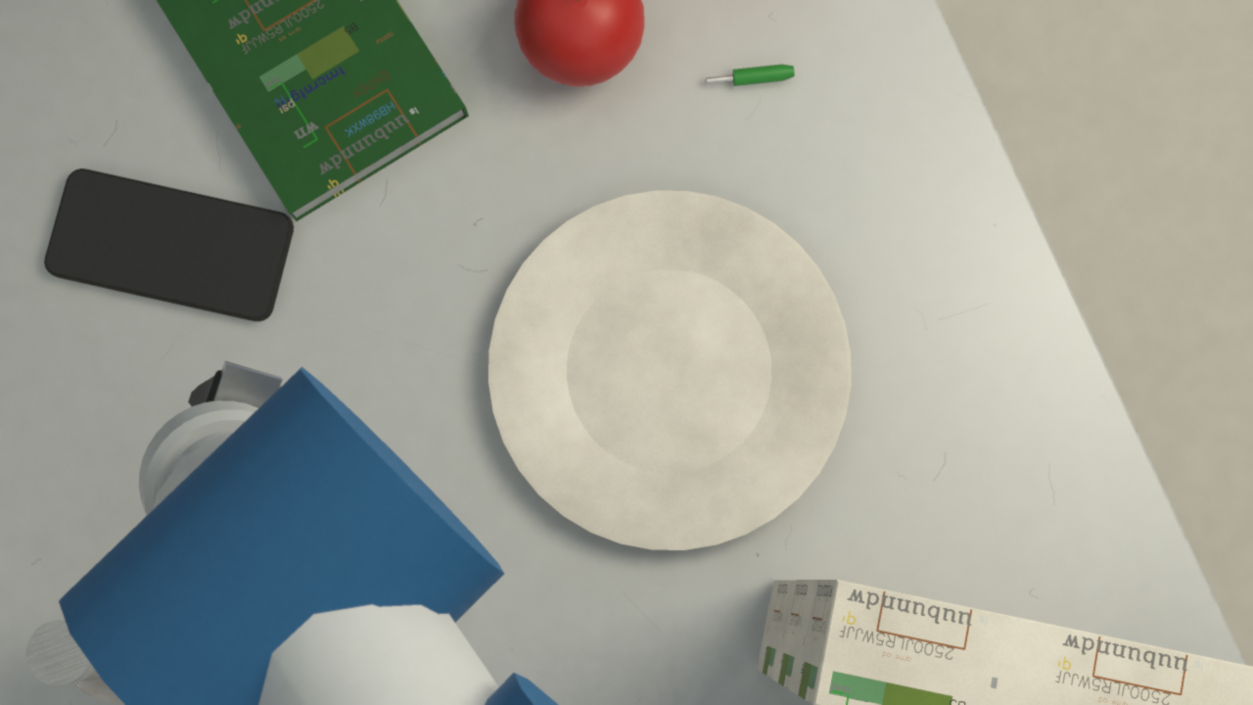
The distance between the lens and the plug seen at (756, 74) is 1021 mm.
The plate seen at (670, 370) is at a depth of 1001 mm.
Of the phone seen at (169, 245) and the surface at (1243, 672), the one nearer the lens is the surface at (1243, 672).
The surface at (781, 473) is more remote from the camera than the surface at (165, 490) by 429 mm.
